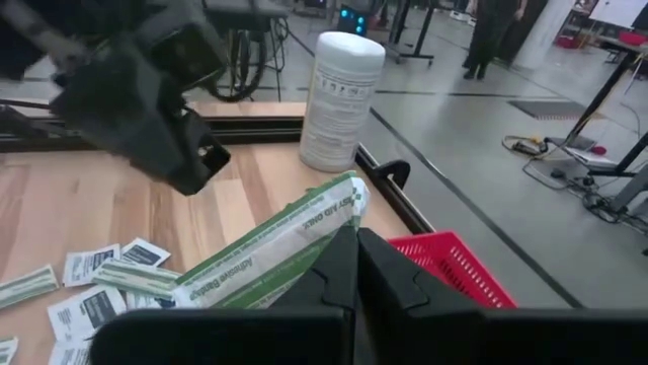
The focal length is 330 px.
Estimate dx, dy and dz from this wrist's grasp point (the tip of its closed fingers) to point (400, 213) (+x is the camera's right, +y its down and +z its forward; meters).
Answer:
(0.111, 0.030, 0.418)

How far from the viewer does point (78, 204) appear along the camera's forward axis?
0.42 meters

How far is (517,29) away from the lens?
15.633ft

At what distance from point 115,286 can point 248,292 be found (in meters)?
0.31

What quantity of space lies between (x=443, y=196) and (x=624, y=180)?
1665mm

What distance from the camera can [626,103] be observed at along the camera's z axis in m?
3.02

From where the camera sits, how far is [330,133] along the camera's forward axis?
0.54 m

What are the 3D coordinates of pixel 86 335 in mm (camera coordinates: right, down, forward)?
(-218, 139, 298)

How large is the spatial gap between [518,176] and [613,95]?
1215 mm

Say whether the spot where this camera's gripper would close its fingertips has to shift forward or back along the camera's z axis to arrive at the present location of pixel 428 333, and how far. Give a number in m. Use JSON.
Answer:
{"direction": "back", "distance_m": 0.059}

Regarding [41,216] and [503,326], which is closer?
[503,326]

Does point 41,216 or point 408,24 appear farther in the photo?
point 408,24

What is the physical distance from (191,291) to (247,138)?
0.53 meters

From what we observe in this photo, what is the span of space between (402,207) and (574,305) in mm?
1616

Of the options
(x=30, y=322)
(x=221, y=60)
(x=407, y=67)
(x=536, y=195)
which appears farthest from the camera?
(x=407, y=67)

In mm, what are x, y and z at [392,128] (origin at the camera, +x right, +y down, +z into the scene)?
(573, -460, 2776)

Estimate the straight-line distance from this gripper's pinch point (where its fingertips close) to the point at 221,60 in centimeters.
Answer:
19.0

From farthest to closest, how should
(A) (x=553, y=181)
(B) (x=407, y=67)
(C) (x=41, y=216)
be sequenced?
(B) (x=407, y=67)
(A) (x=553, y=181)
(C) (x=41, y=216)

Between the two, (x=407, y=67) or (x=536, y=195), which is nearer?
(x=536, y=195)

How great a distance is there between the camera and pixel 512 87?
14.546 ft

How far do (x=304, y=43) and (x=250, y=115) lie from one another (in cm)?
386.4

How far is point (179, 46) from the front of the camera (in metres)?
0.22

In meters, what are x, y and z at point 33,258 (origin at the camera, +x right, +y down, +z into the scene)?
(-0.311, 0.081, 0.350)

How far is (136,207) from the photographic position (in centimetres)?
43.6

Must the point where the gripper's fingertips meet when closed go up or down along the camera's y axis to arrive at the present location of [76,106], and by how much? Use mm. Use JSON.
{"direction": "up", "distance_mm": 62}

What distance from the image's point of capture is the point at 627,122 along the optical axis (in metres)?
3.01

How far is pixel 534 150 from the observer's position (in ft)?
9.43
